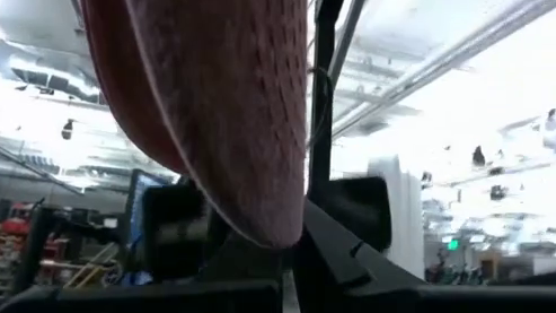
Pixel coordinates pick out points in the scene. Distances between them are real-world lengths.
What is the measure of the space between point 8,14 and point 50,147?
2162mm

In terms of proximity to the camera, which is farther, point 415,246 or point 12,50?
point 415,246

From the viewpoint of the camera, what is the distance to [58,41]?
3274mm

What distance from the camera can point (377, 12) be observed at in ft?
8.794

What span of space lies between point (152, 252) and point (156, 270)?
11mm

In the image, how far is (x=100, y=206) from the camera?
192.92 inches

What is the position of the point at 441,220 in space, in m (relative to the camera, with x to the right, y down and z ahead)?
(2.145, 0.845, 4.949)

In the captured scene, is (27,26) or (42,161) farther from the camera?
(42,161)

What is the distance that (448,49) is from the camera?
2.828 meters

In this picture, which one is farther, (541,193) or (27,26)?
(541,193)

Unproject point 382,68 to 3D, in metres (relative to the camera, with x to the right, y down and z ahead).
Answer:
(0.955, -0.807, 3.386)

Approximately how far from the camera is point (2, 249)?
16.810 ft

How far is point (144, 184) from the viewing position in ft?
3.113

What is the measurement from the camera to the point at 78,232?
41.04 inches

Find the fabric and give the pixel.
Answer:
[220,77]

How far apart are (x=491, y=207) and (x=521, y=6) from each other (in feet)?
11.513

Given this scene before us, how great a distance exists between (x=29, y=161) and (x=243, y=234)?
5573 mm

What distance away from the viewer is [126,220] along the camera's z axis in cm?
90.4
